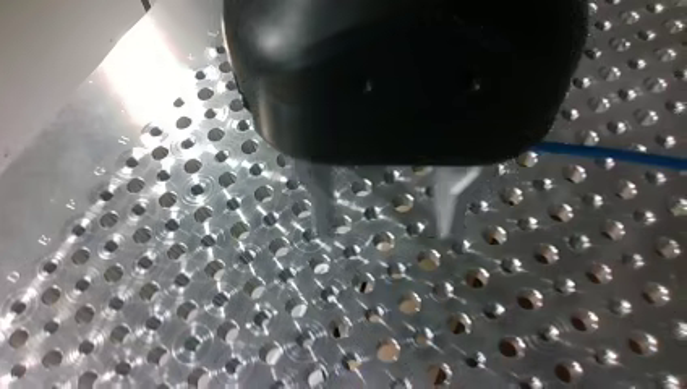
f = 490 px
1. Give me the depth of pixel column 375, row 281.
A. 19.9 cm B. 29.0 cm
A. 19.9 cm
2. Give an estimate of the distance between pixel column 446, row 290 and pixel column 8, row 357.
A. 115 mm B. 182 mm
B. 182 mm
